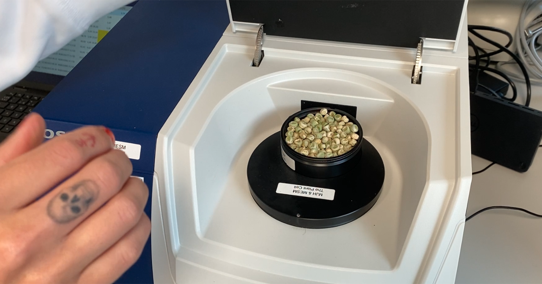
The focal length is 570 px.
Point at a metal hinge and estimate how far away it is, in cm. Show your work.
Position in the image: (418, 64)
Edges: (416, 83), (421, 38)
Apparent size = sqrt((421 - 416)^2 + (83 - 38)^2) = 45 px
Physical size: about 4.6 cm
Distance = focal length * physical size / apparent size = 570 * 4.6 / 45 = 58.3 cm
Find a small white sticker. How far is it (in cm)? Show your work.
Position in the image: (306, 191)
Edges: (276, 187), (334, 194)
Apparent size = sqrt((334 - 276)^2 + (194 - 187)^2) = 58 px
Physical size: about 5.7 cm
Distance = focal length * physical size / apparent size = 570 * 5.7 / 58 = 56.0 cm
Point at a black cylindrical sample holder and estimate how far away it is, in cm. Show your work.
Position in the image: (313, 205)
Edges: (249, 182), (380, 193)
Apparent size = sqrt((380 - 249)^2 + (193 - 182)^2) = 131 px
Physical size: about 12.9 cm
Distance = focal length * physical size / apparent size = 570 * 12.9 / 131 = 56.1 cm
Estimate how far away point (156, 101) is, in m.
0.559
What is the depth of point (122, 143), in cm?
52.5
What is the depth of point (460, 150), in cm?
49.1
